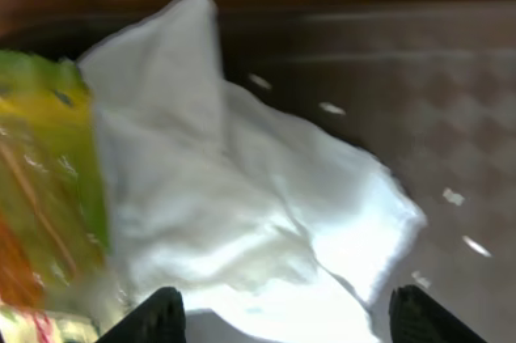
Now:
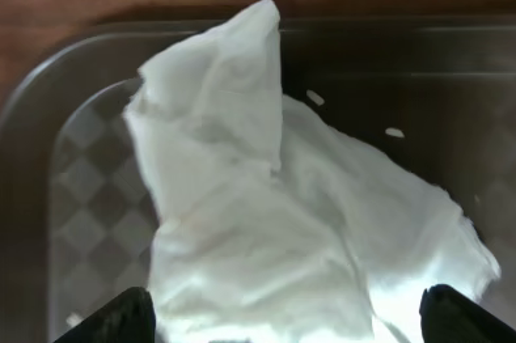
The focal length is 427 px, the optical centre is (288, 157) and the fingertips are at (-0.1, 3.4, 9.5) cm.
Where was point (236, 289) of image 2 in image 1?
[197, 264]
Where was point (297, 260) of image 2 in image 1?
[249, 231]
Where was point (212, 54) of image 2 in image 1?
[153, 44]
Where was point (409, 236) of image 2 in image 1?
[347, 197]
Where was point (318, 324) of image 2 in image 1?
[274, 283]
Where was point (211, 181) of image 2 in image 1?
[164, 164]
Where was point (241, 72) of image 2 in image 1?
[182, 60]
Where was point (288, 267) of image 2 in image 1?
[243, 239]
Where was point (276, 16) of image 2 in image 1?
[212, 7]
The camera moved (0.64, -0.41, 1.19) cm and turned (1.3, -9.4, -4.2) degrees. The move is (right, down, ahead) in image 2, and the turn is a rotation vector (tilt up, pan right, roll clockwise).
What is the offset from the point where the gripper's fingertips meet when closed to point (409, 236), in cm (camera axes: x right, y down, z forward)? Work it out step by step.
Same point in image 1: (347, 197)
Lens distortion: small
Corrected for the turn = (347, 197) rotated by (-1.3, 9.4, 4.2) degrees = (417, 215)
Shift in y = 215 − 236 = -21 px
Pixels from centre = 215 − 157 = 58 px
Depth = (focal length × move down − pixels from centre × move ahead) ÷ shift = (427 × (-0.41) − 58 × 1.19) ÷ (-21) = (-175.07 − 69.02) ÷ (-21) = -244.09 ÷ (-21) = 11.6 cm
Right of the camera = (x − centre x) × depth ÷ focal length = (409 − 288) × 11.6 ÷ 427 = 3.3 cm
Down from the camera = (y − centre y) × depth ÷ focal length = (236 − 157) × 11.6 ÷ 427 = 2.1 cm
Offset = (right, down, depth) − fingertips = (3.3, 2.1, 11.6) − (-0.1, 3.4, 9.5) = (3.4, -1.3, 2.1) cm
Is that point where the fingertips would close? no
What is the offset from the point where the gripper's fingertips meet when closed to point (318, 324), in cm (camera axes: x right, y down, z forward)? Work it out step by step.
Same point in image 1: (274, 283)
Lens distortion: small
Corrected for the turn = (274, 283) rotated by (-1.3, 9.4, 4.2) degrees = (335, 296)
Shift in y = 296 − 324 = -28 px
Pixels from centre = 296 − 157 = 139 px
Depth = (focal length × move down − pixels from centre × move ahead) ÷ shift = (427 × (-0.41) − 139 × 1.19) ÷ (-28) = (-175.07 − 165.41) ÷ (-28) = -340.48 ÷ (-28) = 12.2 cm
Right of the camera = (x − centre x) × depth ÷ focal length = (318 − 288) × 12.2 ÷ 427 = 0.9 cm
Down from the camera = (y − centre y) × depth ÷ focal length = (324 − 157) × 12.2 ÷ 427 = 4.8 cm
Offset = (right, down, depth) − fingertips = (0.9, 4.8, 12.2) − (-0.1, 3.4, 9.5) = (1.0, 1.4, 2.7) cm
Is that point where the fingertips would close? no
